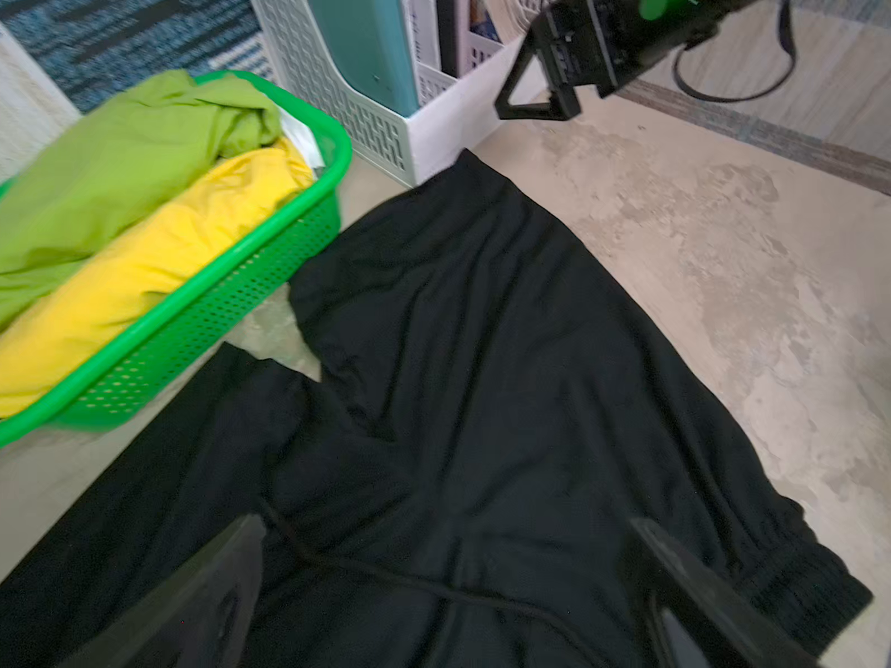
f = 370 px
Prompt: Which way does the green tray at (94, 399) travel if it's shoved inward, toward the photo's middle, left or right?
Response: right

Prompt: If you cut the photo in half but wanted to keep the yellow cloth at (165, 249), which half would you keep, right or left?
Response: left

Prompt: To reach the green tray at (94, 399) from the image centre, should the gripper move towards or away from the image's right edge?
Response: away from

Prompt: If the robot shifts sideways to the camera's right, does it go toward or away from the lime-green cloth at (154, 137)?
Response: away from

